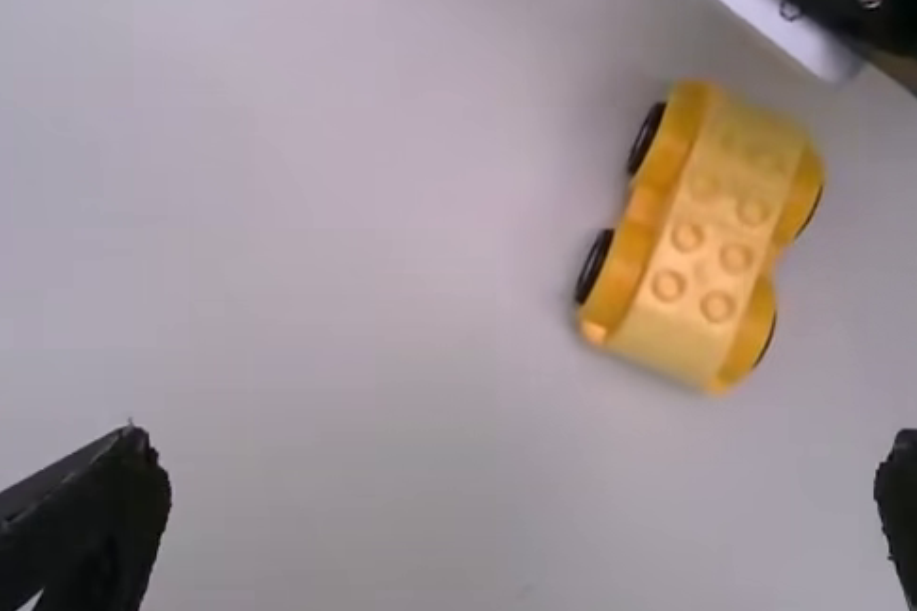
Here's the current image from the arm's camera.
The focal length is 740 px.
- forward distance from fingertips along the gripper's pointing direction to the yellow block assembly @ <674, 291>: 117 millimeters
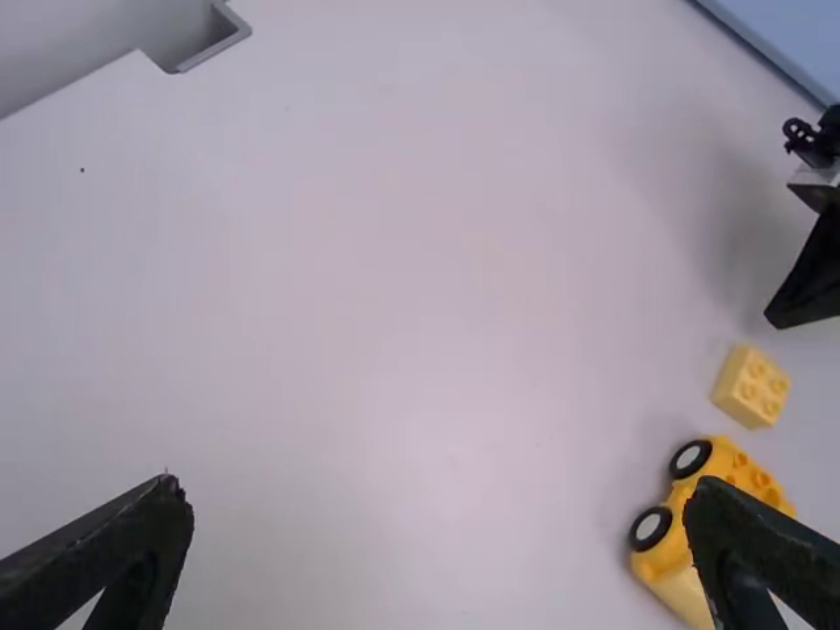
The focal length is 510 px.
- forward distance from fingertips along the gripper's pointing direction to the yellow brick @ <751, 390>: 187 millimeters
